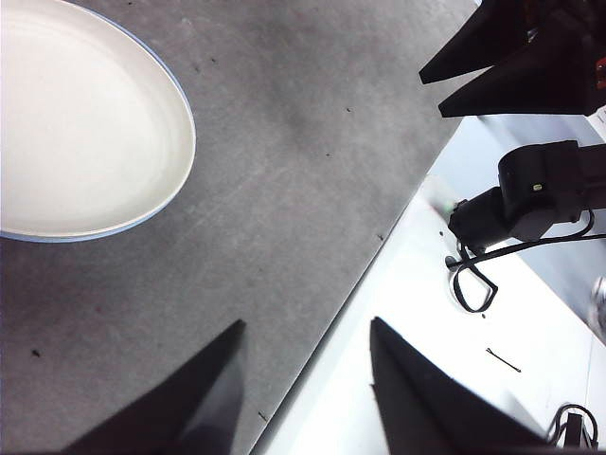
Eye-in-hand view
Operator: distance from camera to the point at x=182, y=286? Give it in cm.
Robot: Estimated at 32.7 centimeters.
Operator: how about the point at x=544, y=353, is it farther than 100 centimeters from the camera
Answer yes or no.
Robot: no
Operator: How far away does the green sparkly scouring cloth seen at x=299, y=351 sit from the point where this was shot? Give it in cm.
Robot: I'd need a view that shows the green sparkly scouring cloth, and this one doesn't.
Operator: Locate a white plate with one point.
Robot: x=80, y=124
